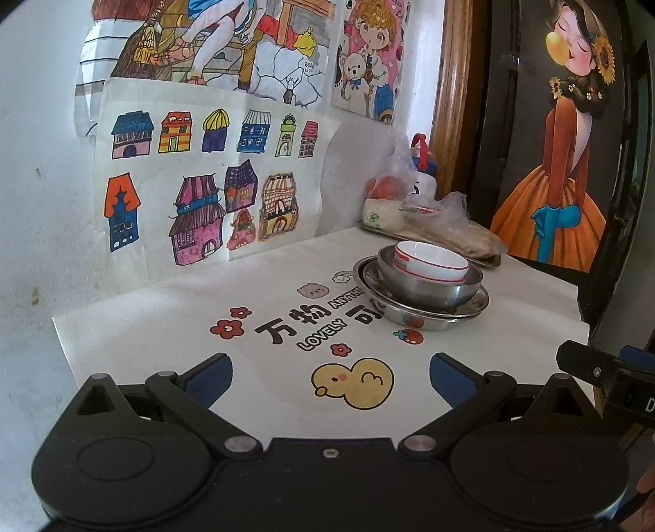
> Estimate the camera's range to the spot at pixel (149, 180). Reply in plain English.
Depth: 275mm.
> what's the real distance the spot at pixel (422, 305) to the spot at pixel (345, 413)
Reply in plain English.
Roughly 151mm in a straight line.
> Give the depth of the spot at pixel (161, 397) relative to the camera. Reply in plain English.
Maybe 72mm.
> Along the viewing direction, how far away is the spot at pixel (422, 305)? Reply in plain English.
Roughly 310mm from the viewpoint.
